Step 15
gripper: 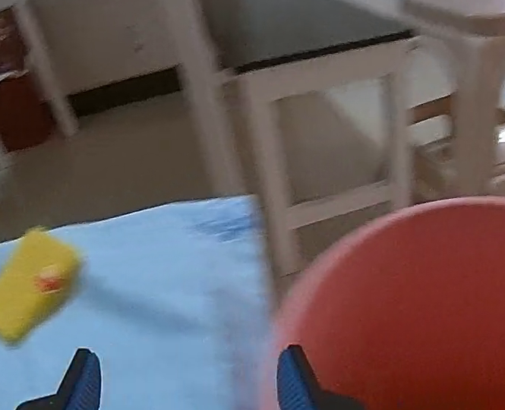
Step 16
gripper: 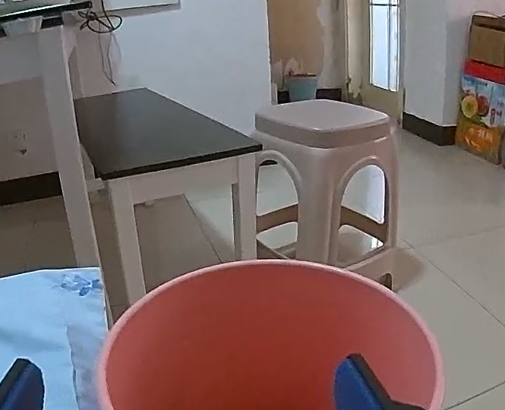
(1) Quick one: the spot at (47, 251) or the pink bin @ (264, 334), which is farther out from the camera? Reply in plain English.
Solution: Of the pink bin @ (264, 334) and the spot at (47, 251), the more remote from the camera is the spot at (47, 251).
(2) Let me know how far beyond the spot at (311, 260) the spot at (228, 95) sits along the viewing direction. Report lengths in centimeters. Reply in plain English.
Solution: From the camera, the spot at (228, 95) is more distant than the spot at (311, 260) by 95.0 centimetres.
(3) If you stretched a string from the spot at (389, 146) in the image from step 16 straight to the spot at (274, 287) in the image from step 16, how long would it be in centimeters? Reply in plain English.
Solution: As the crow flies, the spot at (389, 146) in the image from step 16 to the spot at (274, 287) in the image from step 16 is 81.7 centimetres.
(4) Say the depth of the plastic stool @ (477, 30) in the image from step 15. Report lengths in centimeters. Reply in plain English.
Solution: The plastic stool @ (477, 30) in the image from step 15 is at a depth of 73.7 centimetres.
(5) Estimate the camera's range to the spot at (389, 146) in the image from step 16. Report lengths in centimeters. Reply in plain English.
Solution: The distance between the lens and the spot at (389, 146) in the image from step 16 is 110.5 centimetres.
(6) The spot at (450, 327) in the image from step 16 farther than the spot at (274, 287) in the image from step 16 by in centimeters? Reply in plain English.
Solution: The spot at (450, 327) in the image from step 16 is more remote from the camera than the spot at (274, 287) in the image from step 16 by 71.3 centimetres.
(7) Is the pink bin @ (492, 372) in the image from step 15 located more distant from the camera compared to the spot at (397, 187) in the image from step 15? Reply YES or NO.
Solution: NO.
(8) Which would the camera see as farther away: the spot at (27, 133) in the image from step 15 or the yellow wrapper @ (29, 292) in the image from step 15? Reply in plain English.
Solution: Of the spot at (27, 133) in the image from step 15 and the yellow wrapper @ (29, 292) in the image from step 15, the one farther from the camera is the spot at (27, 133) in the image from step 15.
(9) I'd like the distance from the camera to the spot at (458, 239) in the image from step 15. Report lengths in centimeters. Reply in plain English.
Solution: The spot at (458, 239) in the image from step 15 is at a depth of 25.3 centimetres.
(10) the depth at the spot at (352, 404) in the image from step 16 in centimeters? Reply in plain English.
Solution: The range from the camera to the spot at (352, 404) in the image from step 16 is 10.5 centimetres.
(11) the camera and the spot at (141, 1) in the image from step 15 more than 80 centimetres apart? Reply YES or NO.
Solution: YES.
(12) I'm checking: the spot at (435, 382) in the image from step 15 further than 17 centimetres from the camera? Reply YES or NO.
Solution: YES.
